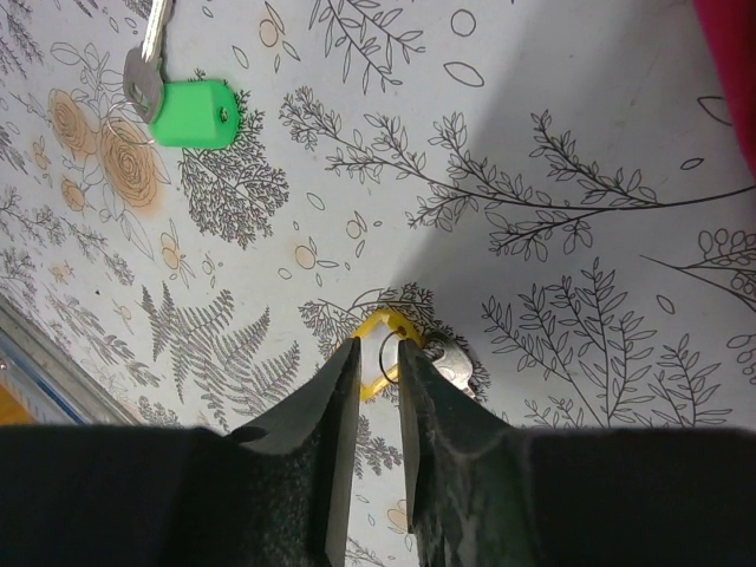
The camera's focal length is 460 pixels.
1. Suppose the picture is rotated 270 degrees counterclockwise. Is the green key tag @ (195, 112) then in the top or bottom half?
top
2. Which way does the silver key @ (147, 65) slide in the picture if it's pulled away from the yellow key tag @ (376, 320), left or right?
left
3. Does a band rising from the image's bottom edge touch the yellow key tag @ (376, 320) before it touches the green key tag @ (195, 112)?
yes
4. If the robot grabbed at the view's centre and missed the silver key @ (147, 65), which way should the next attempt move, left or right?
left
